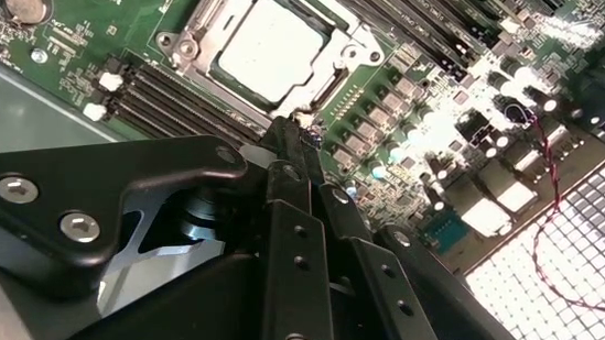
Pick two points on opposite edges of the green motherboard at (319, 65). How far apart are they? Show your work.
True span ≈ 30.7 cm
Opposite edges: (7, 65), (584, 65)
Apparent span = 584 − 7 = 577 px
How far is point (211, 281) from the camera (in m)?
0.079
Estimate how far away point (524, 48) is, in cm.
22.1
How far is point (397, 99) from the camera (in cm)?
23.0
